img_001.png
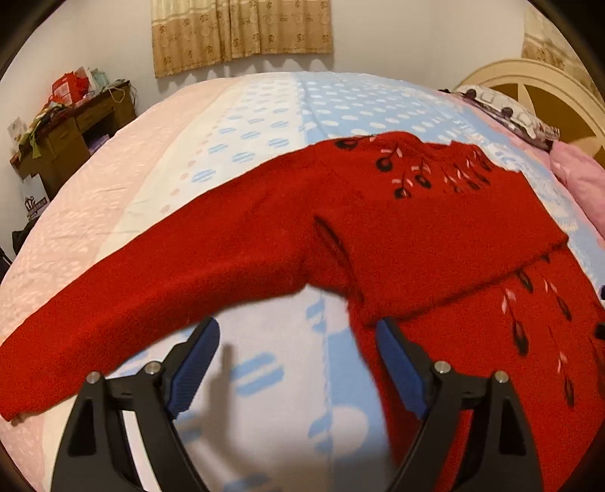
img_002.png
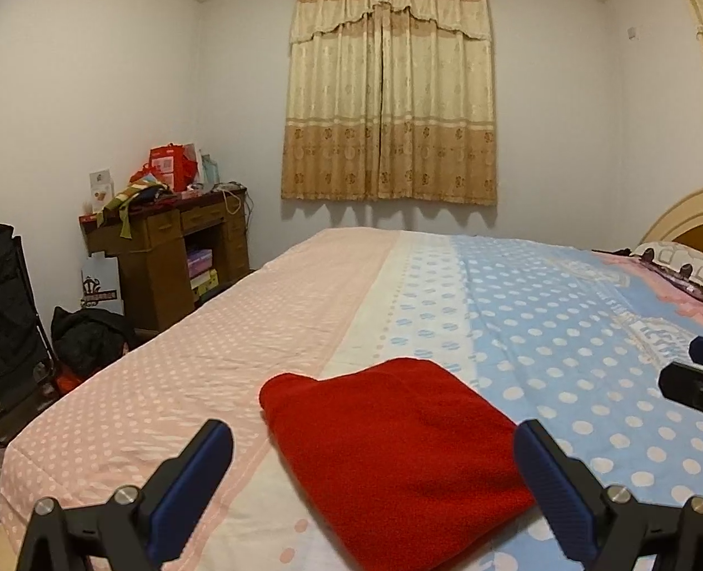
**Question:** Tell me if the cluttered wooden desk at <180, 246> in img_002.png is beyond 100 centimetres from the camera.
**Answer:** yes

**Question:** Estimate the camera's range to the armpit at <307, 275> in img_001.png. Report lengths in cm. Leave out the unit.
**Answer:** 15.0

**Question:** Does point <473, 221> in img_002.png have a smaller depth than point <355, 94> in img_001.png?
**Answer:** no

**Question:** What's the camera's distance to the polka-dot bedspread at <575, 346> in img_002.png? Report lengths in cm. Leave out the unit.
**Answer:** 48.0

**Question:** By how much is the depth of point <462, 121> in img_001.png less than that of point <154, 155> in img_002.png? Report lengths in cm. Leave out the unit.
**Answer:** 156.9

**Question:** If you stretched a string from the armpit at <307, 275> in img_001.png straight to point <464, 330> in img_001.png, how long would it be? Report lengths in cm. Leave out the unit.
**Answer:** 11.2

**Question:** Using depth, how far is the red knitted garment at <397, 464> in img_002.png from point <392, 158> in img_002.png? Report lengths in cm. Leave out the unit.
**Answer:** 222.2

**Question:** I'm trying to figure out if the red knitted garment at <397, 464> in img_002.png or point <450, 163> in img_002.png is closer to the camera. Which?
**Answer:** red knitted garment at <397, 464> in img_002.png

